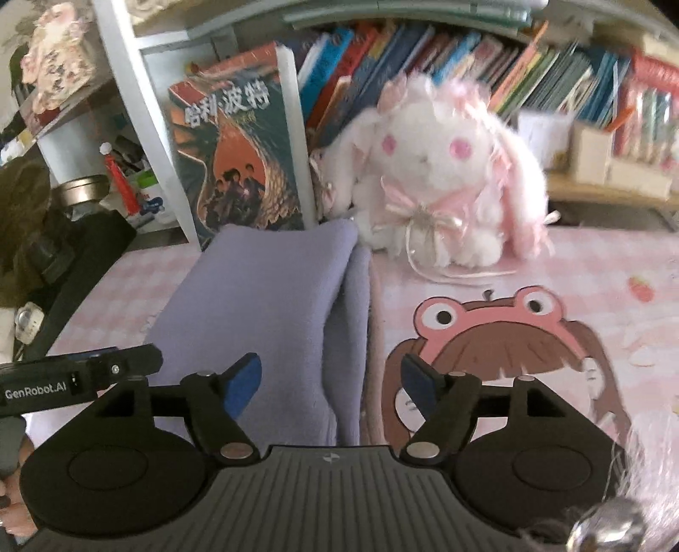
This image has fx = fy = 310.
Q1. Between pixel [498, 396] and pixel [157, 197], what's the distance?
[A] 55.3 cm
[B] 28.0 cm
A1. A

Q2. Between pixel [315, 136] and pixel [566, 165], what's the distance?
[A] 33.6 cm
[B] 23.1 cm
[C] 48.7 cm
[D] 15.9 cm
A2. A

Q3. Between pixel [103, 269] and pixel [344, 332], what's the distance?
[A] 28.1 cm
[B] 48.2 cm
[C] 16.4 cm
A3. B

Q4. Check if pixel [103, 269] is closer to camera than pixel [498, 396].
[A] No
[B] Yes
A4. A

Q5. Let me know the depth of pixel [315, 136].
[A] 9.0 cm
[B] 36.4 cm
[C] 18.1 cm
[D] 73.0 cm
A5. B

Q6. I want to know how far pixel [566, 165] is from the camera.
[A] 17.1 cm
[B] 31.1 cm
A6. B

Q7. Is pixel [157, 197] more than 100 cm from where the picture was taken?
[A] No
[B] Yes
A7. A

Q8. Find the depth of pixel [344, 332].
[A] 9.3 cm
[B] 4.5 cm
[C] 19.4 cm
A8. C

